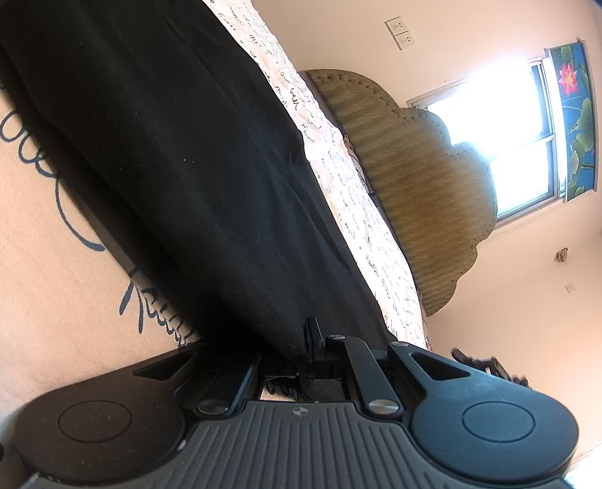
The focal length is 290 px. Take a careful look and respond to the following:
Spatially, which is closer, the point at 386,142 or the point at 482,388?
the point at 482,388

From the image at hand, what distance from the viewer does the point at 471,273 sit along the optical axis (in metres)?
2.044

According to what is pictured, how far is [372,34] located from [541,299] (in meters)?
2.447

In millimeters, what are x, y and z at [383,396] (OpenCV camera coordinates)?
(21, 38, 63)

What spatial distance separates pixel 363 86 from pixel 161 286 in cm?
140.4

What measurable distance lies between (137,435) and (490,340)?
2626mm

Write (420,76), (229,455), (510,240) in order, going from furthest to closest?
1. (510,240)
2. (420,76)
3. (229,455)

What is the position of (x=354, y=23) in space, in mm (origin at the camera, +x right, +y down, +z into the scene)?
(251, -1040, 1044)

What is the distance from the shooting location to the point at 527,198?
5.505ft

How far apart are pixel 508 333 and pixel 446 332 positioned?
1.936 feet

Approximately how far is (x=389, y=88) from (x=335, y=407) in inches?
59.49

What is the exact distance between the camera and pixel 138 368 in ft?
0.217

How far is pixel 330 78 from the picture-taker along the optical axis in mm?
1186

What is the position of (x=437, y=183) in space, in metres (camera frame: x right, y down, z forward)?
(0.803, -0.364, 1.537)

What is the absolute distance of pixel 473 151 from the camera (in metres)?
1.400

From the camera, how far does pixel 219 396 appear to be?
6.1 centimetres

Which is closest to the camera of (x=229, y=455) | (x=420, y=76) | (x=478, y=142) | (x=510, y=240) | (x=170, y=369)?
(x=229, y=455)

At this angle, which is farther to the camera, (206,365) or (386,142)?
(386,142)

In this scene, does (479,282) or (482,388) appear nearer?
(482,388)

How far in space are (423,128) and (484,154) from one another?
1.500 ft

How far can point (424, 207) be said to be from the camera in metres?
1.643

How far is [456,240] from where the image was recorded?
71.41 inches

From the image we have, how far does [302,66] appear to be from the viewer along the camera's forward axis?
3.884 feet
